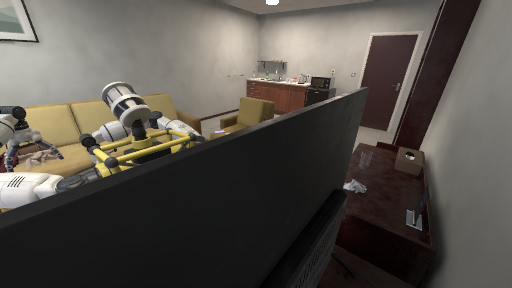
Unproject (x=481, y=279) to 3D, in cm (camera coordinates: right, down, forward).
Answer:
(55.1, 33.1, 47.0)

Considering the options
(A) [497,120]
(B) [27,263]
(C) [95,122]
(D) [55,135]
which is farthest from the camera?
(C) [95,122]

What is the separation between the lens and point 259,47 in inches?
228.51

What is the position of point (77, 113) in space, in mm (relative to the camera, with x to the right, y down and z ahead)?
(-2203, -376, 2372)

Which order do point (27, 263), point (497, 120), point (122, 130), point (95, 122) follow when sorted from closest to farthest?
point (27, 263) < point (497, 120) < point (122, 130) < point (95, 122)

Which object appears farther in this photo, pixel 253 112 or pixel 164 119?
pixel 253 112

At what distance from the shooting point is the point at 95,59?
114.68 inches

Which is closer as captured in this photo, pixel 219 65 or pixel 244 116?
pixel 244 116

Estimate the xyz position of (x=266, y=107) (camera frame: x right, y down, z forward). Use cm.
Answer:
(16.7, -58.0, 305.5)

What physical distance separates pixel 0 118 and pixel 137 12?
2.970 metres

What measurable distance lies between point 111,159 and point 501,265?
129.0 centimetres

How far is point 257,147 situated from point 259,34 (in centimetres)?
636.0

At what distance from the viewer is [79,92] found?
2.868 metres

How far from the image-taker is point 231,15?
4706 mm

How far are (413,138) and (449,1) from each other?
43.72 inches

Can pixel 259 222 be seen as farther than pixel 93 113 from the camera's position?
No

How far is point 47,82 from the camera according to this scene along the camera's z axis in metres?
2.585

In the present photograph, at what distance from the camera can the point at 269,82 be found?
5.262m

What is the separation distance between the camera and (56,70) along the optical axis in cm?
262.2

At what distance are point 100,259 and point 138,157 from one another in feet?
3.253

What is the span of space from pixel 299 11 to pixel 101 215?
591.8cm

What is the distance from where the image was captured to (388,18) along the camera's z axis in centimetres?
387.6

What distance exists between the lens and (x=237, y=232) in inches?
8.50
